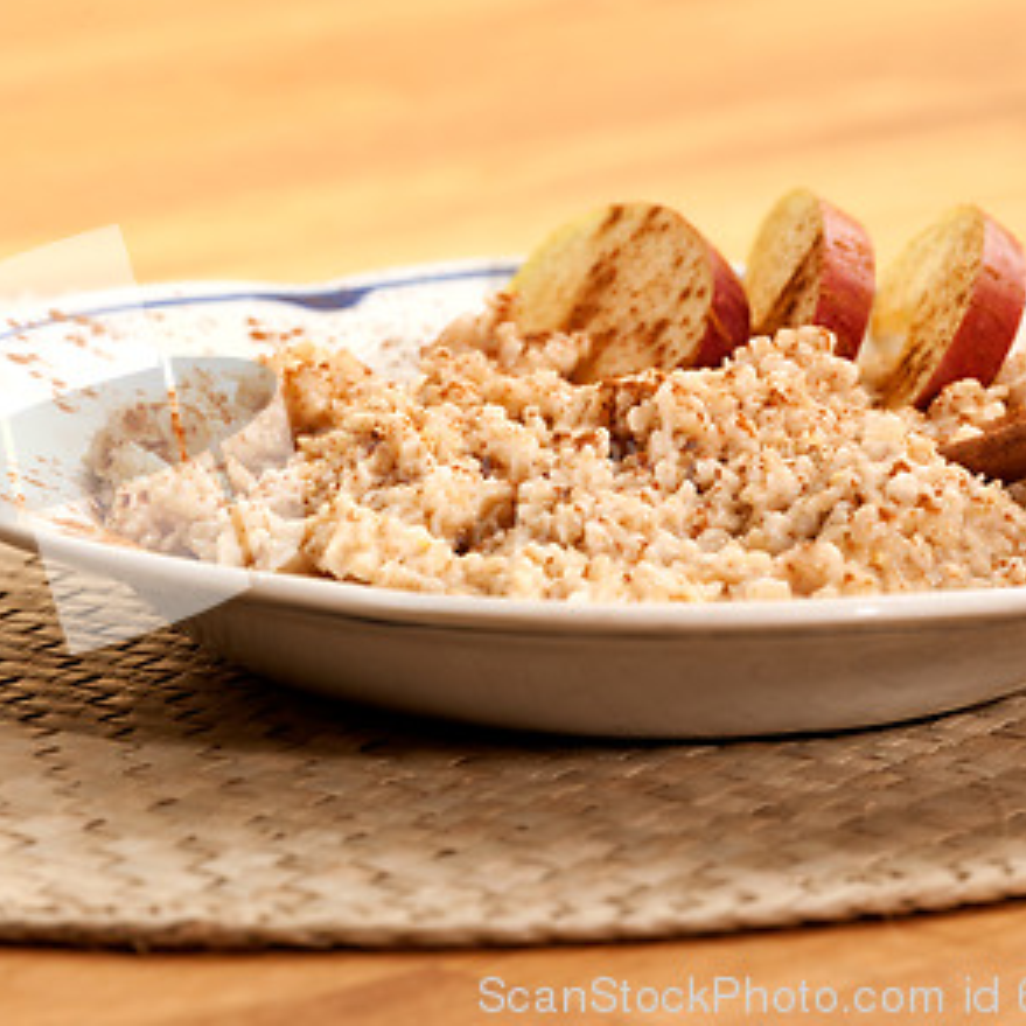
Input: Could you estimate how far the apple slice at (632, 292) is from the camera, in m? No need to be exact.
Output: 0.70
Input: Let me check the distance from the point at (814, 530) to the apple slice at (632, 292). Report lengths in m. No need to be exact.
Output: 0.11
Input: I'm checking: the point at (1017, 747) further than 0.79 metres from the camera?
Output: No.
